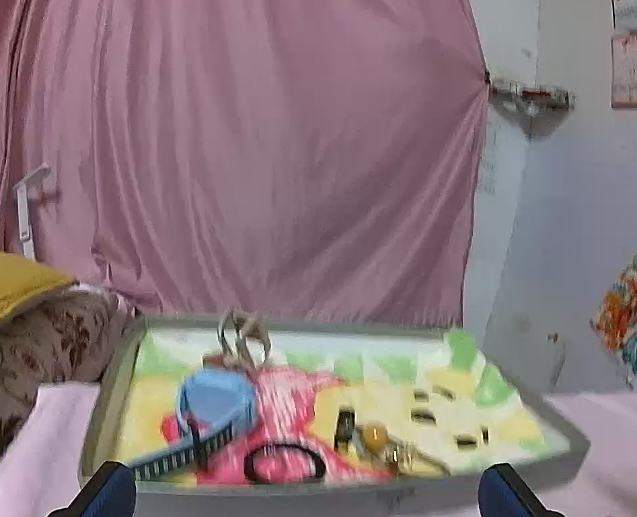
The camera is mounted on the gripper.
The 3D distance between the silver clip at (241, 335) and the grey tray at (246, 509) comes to 0.5 ft.
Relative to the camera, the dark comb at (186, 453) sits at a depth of 0.7 ft.
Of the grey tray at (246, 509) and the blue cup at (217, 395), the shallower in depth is the grey tray.
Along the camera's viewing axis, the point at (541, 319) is 4.3 ft out.
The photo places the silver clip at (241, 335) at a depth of 1.0 ft.
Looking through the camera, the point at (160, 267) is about 4.3 ft away.
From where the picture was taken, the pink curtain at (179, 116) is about 4.0 ft away.
